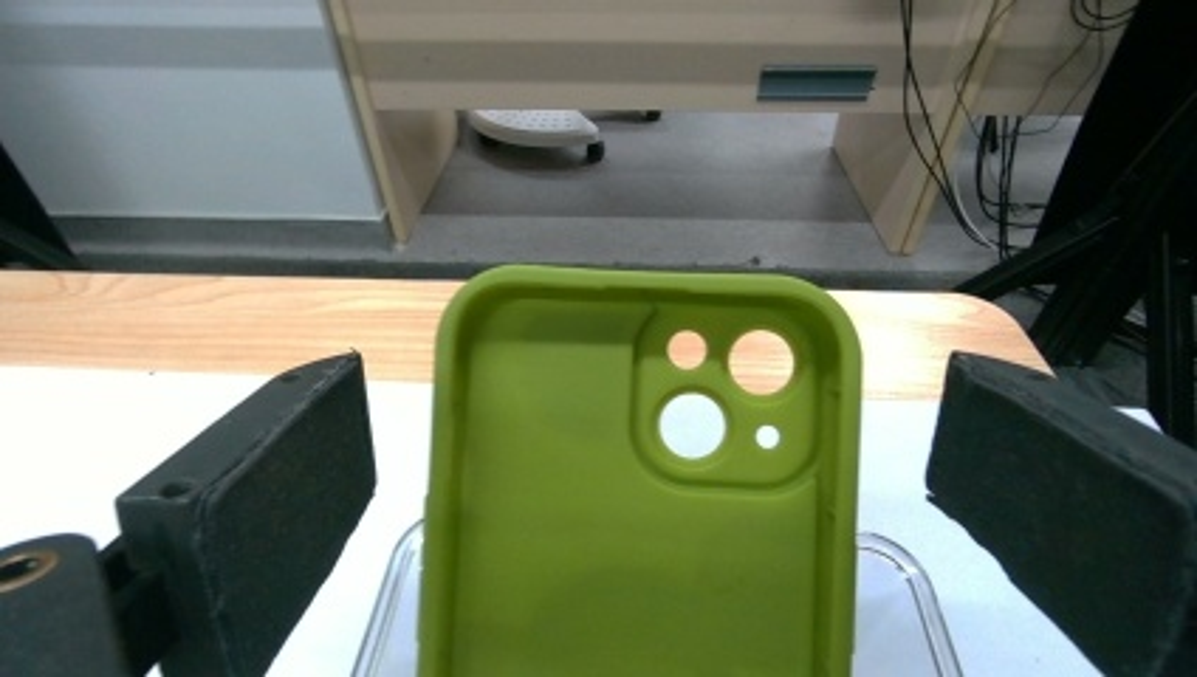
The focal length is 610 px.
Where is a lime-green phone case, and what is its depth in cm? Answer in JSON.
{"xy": [566, 551], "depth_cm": 11.9}
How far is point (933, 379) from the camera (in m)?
0.270
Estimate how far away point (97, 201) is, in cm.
142.5
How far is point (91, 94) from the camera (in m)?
1.252
